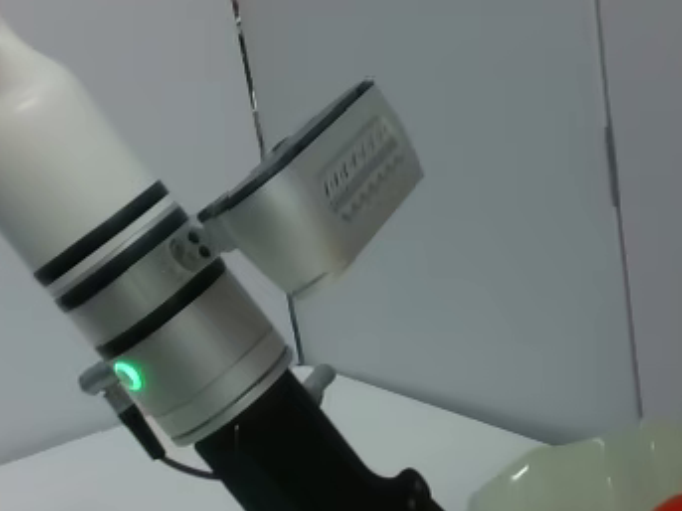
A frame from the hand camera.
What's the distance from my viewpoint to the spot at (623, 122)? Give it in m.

Somewhere near 0.691 metres.

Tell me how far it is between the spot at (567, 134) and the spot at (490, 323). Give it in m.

I get 0.168 metres.

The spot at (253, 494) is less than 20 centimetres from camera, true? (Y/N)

N

